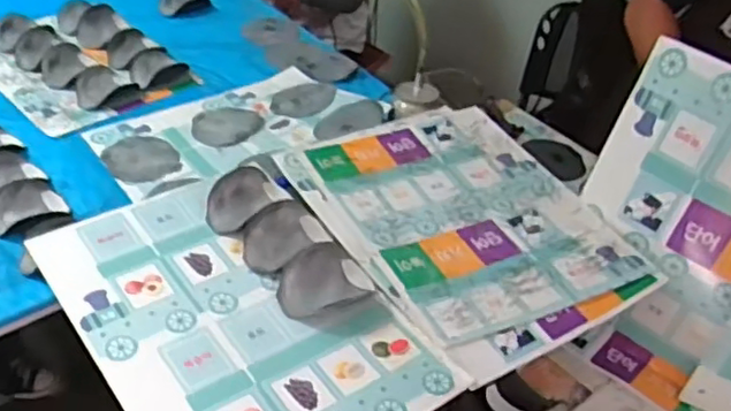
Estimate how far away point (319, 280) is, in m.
0.97
